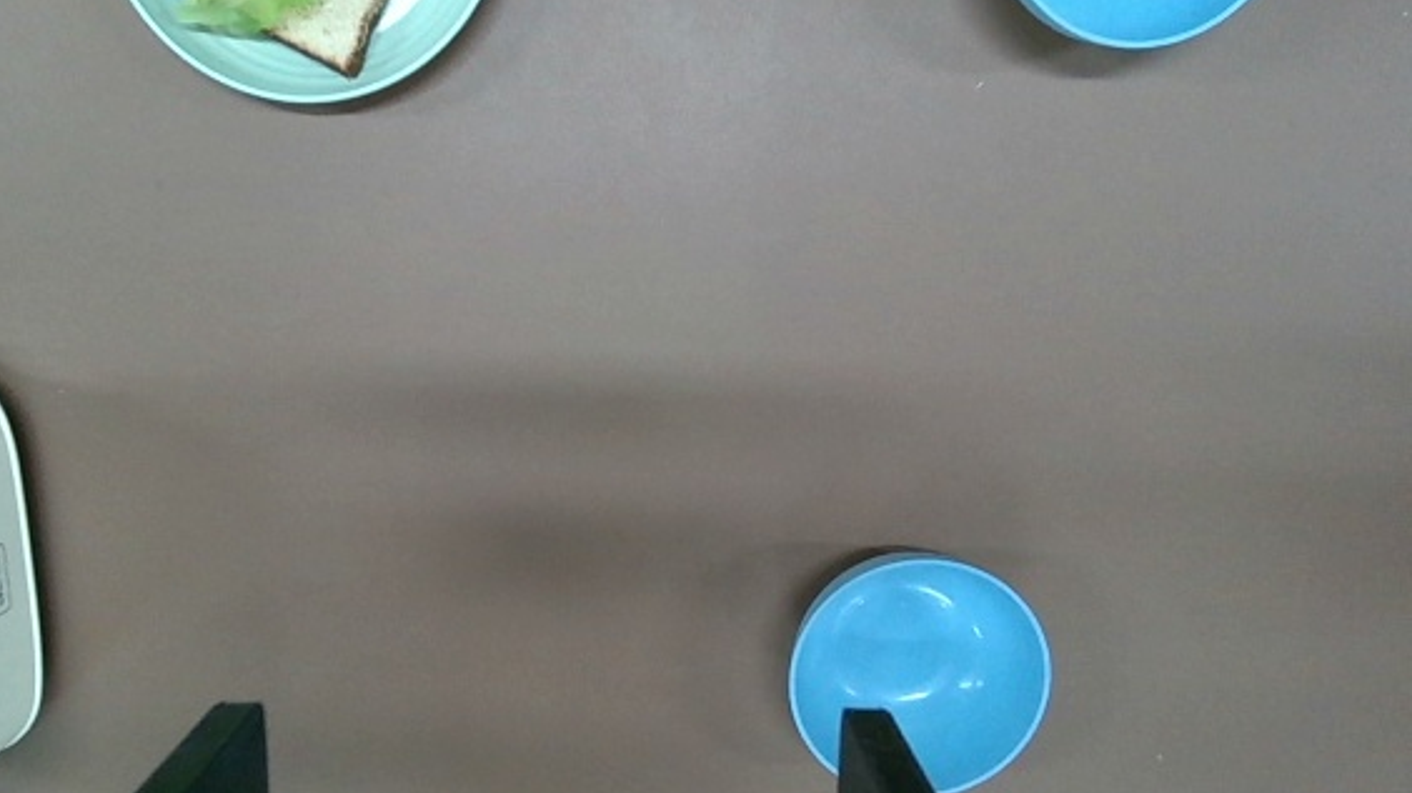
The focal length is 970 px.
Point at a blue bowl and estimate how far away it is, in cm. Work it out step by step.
Position in the image: (925, 639)
Edge pixels: (797, 644), (1047, 697)
Span in pixels = √((1047 − 797)² + (697 − 644)²) = 256 px
Real span ≈ 13.0 cm
Depth = focal length × real span ÷ span in pixels = 970 × 13.0 ÷ 256 = 49.3 cm
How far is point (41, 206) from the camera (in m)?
0.52
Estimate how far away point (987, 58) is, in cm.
49.7
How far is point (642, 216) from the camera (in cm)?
51.4
